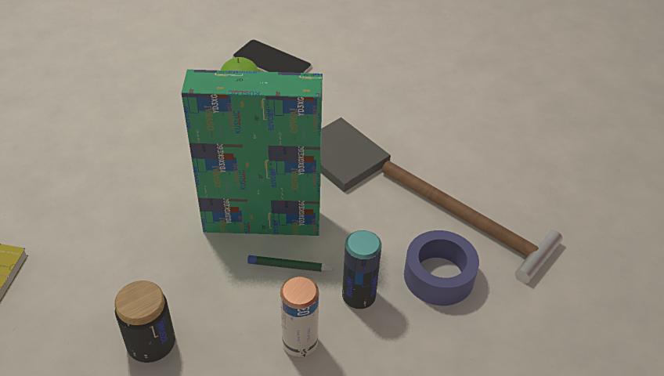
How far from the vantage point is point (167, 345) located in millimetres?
1089

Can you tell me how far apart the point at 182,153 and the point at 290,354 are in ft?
1.547

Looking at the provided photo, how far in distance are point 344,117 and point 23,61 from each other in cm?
68.2

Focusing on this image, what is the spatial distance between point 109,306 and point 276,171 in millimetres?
331

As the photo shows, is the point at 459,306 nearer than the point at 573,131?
Yes

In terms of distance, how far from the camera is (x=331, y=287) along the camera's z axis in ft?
3.924

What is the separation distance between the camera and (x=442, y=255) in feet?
4.055

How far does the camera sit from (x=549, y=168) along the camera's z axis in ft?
4.560

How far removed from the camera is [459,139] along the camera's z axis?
4.716 feet

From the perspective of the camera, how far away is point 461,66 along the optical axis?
1591mm

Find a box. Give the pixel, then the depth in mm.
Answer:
[255,150], 1123 mm

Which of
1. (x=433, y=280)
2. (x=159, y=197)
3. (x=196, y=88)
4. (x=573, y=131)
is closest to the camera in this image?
(x=196, y=88)

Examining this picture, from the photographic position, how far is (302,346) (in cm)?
108.3

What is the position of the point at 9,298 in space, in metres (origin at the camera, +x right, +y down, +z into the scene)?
(-0.498, 0.171, 1.167)

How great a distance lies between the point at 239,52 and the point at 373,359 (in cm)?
76.6

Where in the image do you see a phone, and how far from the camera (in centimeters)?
(272,59), 157.9 centimeters

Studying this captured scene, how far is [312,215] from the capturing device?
4.032 feet

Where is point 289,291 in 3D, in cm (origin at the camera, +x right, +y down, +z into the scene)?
(-5.8, 14.0, 102.7)

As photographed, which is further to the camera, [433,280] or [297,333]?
[433,280]
